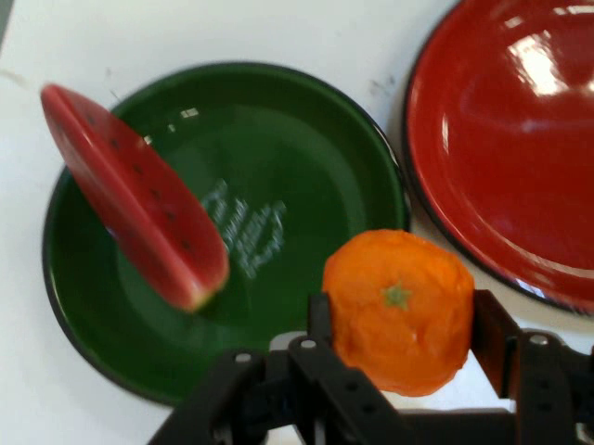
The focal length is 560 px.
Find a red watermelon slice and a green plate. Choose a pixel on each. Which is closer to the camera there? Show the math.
Red watermelon slice: at (135, 195), depth ~ 29.3 cm
Green plate: at (306, 166), depth ~ 36.7 cm
Compare the depths: 29.3 < 36.7
Closer: red watermelon slice
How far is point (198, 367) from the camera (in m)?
0.33
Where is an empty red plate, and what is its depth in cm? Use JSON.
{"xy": [520, 140], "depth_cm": 35.5}
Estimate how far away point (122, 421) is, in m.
0.34
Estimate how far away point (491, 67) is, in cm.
36.6
